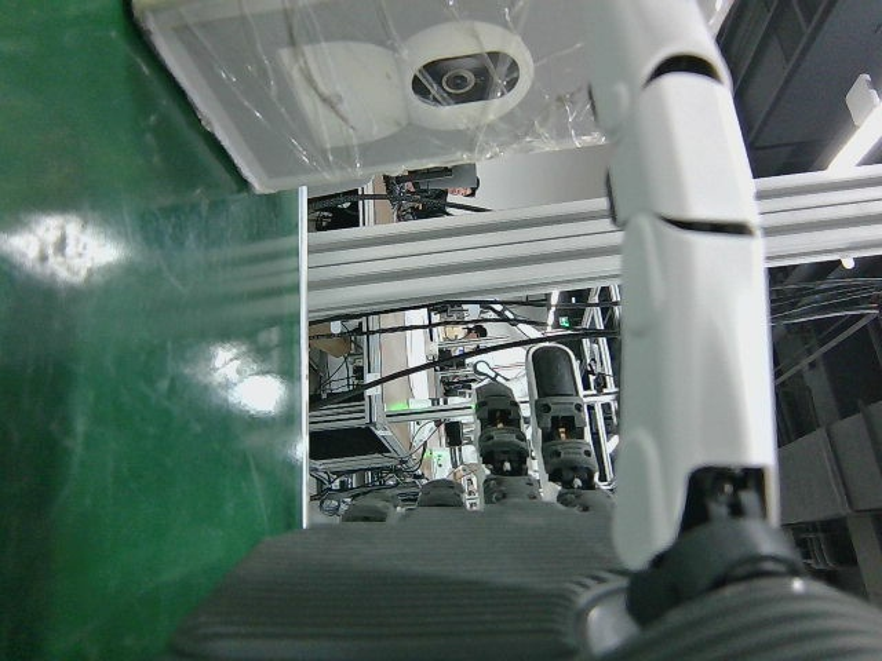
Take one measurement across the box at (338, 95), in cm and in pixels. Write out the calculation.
Physical span ≈ 12.8 cm
Endpoints: (188, 95), (578, 95)
Span in the image = 578 - 188 = 390 px
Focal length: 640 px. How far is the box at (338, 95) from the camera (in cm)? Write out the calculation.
Depth = focal length × physical span / span in the image = 640 × 12.8 / 390 = 21.0 cm
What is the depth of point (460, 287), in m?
0.45
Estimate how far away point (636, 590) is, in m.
0.07
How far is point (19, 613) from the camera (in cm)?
10.9
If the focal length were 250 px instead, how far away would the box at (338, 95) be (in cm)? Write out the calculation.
Depth = focal length × physical span / span in the image = 250 × 12.8 / 390 = 8.2 cm
